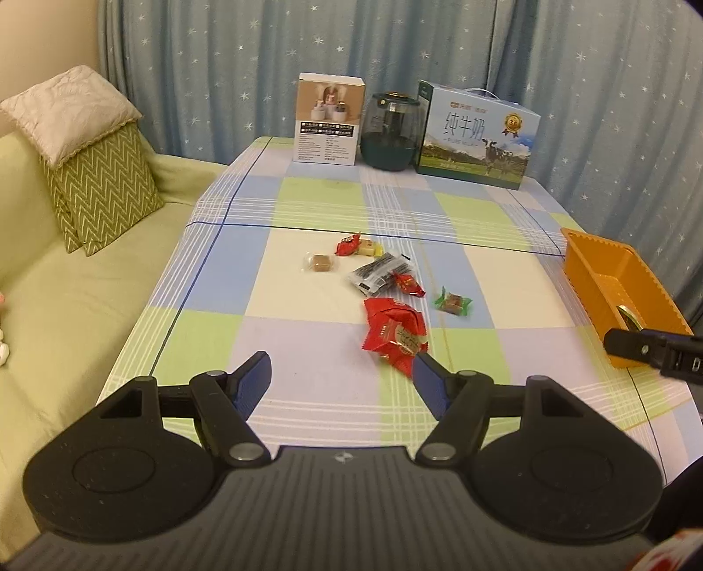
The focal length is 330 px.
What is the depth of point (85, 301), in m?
0.71
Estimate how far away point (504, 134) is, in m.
0.62
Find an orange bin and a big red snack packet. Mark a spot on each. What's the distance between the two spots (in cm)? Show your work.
Orange bin: at (606, 272), depth: about 48.0 cm
Big red snack packet: at (396, 336), depth: about 30.0 cm
Offset across the image: about 45.8 cm
Depth offset = 48.0 - 30.0 = 18.0 cm
Total distance = sqrt(offset across the image^2 + depth offset^2) = sqrt(45.8^2 + 18.0^2) = 49.2 cm
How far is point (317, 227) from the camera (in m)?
0.48
